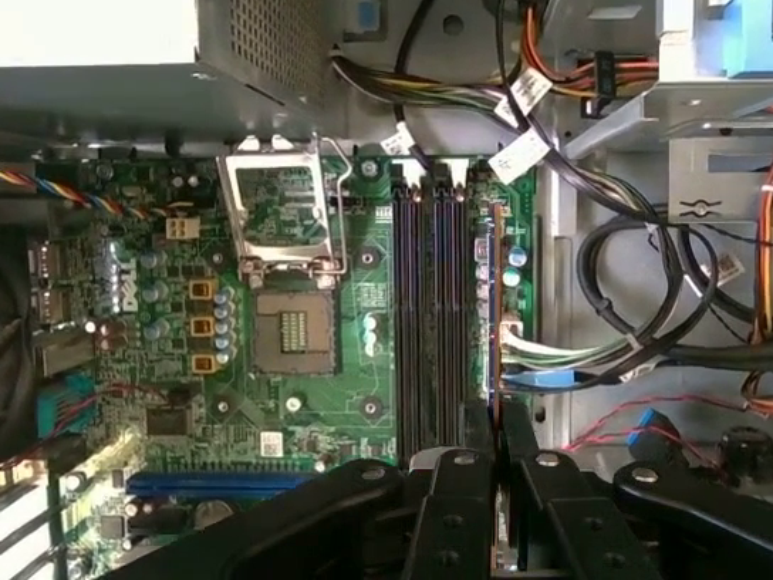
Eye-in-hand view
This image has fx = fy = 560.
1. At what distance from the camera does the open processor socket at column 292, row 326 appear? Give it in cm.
I'd say 27.8 centimetres.
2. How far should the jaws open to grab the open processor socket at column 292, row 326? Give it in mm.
It's about 40 millimetres across.
